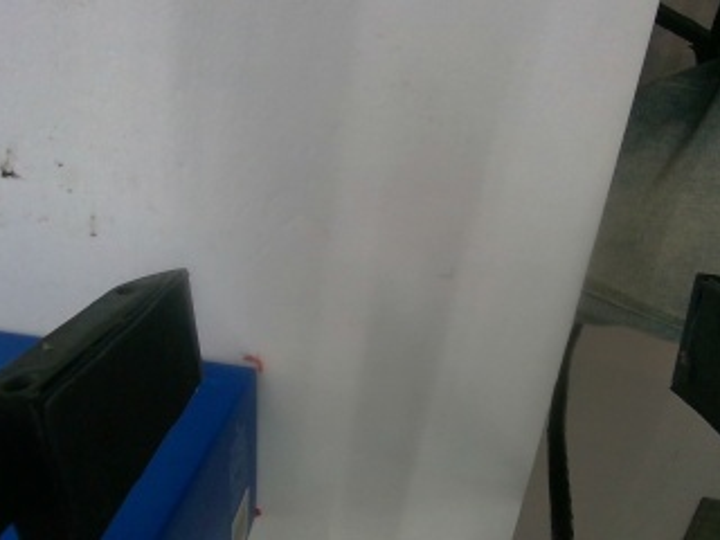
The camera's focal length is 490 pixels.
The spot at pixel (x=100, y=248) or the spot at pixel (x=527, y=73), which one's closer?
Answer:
the spot at pixel (x=527, y=73)
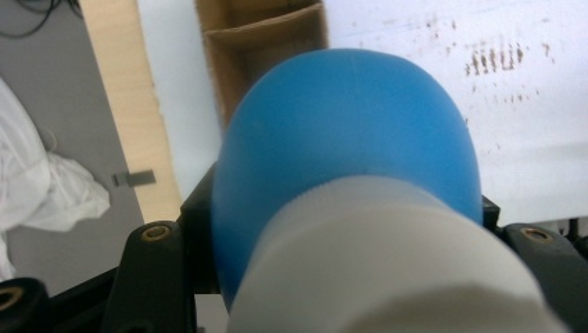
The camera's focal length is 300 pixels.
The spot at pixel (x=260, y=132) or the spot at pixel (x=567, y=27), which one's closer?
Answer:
the spot at pixel (x=260, y=132)
